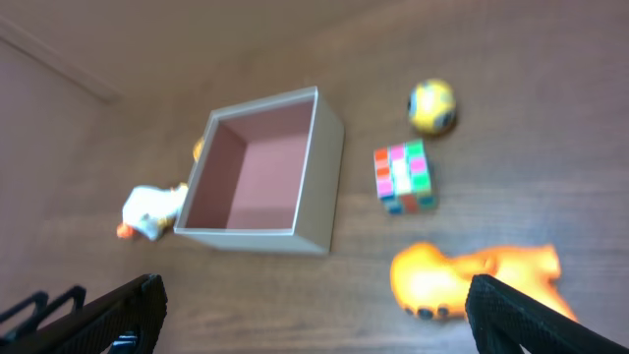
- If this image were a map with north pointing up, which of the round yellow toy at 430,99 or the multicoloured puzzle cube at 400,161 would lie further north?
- The round yellow toy
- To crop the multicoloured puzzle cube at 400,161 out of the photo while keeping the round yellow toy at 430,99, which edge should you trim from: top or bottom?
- Bottom
